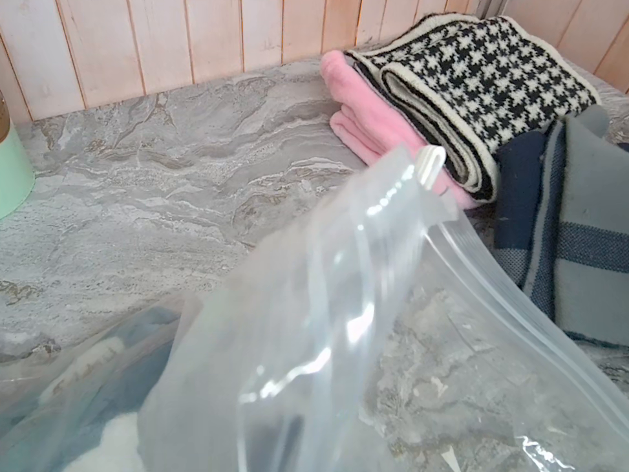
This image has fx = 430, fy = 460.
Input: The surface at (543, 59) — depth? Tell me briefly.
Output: About 0.504 metres.
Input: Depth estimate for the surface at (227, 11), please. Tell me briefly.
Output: The surface at (227, 11) sits about 0.519 metres away.
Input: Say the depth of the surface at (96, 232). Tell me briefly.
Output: About 0.382 metres from the camera.
